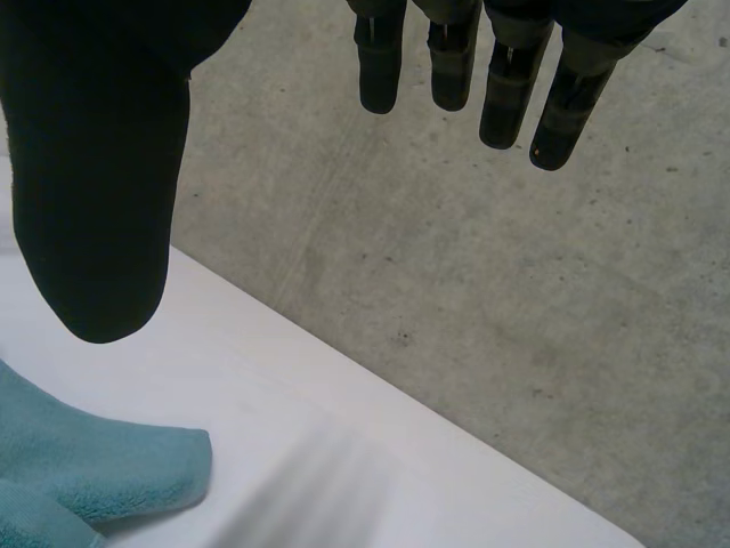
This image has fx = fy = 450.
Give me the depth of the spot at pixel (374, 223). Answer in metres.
0.675 metres
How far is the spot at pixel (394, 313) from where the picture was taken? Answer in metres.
0.681 metres
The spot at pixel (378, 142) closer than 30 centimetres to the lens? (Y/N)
N
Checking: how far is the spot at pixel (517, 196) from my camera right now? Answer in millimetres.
612 millimetres
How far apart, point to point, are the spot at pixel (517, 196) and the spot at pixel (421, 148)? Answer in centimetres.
15.0 centimetres
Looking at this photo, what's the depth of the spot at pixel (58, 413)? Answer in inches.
12.1 inches
